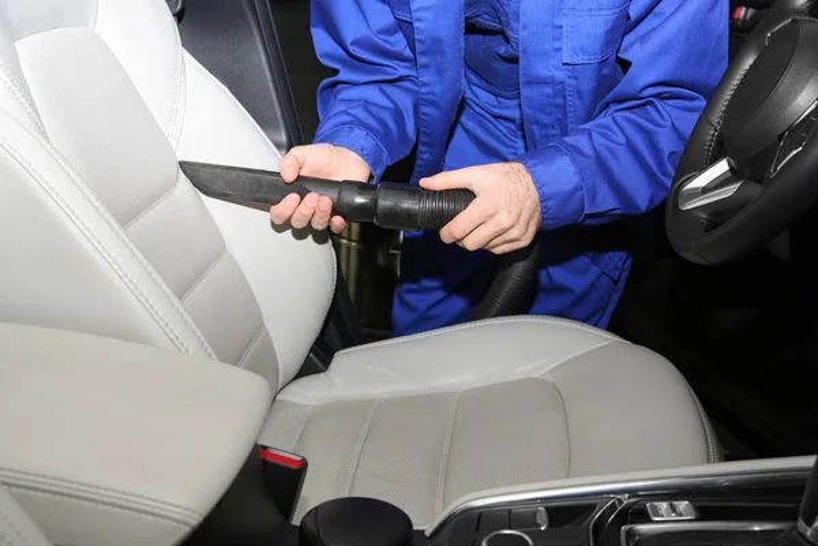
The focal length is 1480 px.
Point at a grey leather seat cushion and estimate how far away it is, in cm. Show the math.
Location: (486, 412)
Edge pixels: (261, 437), (694, 400)
Apparent span = √((694 − 261)² + (437 − 400)²) = 435 px
Physical span ≈ 52.2 cm
Distance from the camera = focal length × physical span / apparent span = 1480 × 52.2 / 435 = 177.6 cm
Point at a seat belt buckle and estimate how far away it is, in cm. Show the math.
Location: (282, 478)
Edge pixels: (274, 448), (291, 520)
Apparent span = √((291 − 274)² + (520 − 448)²) = 74 px
Physical span ≈ 7.7 cm
Distance from the camera = focal length × physical span / apparent span = 1480 × 7.7 / 74 = 154.0 cm
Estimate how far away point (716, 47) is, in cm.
196.9
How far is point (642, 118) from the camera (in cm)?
196.0
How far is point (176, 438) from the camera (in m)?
1.388
